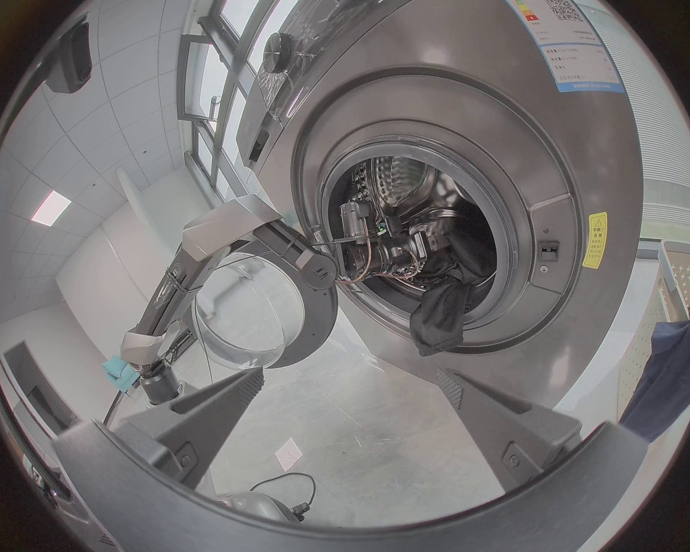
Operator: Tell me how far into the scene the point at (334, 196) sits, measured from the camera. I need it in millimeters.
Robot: 297 mm.
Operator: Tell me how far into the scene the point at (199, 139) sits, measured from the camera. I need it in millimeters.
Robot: 2193 mm.
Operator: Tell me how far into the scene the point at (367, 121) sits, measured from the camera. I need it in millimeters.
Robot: 169 mm.
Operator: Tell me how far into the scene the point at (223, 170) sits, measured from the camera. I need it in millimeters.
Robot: 2173 mm.
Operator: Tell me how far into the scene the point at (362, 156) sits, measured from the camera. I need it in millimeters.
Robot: 198 mm.
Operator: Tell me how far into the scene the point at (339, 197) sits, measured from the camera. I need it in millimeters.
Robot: 314 mm.
